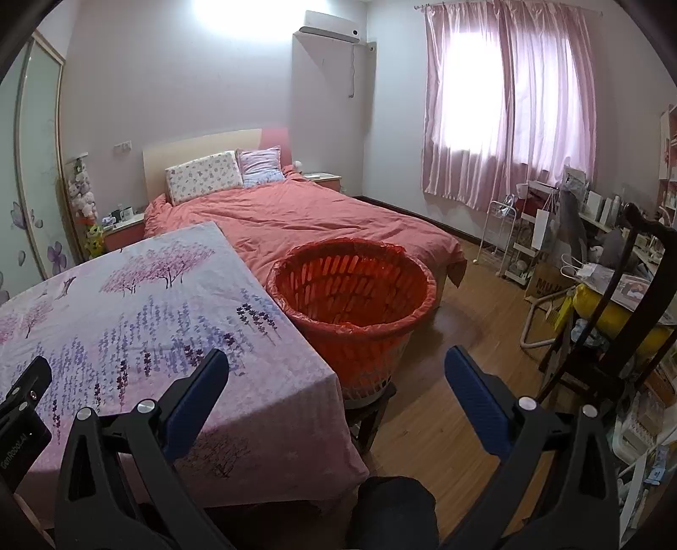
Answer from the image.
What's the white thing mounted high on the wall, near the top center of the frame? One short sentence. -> It's a wall-mounted air conditioner.
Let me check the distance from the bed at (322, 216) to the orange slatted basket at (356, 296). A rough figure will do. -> 3 ft
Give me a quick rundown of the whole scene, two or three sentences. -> It's a bedroom with a wood-look floor, pink curtains over a bright window and an air conditioner high on the wall. A bed with reddish-pink bedding sits toward the back, with a cloth-covered surface and a slatted basket in front of it. The right side is cluttered with a dark chair, shelves and assorted items.
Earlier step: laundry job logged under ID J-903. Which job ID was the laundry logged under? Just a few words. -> Job ID J-903
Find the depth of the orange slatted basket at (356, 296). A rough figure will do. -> 2 ft
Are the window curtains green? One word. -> No
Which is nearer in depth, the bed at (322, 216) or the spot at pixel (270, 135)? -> the bed at (322, 216)
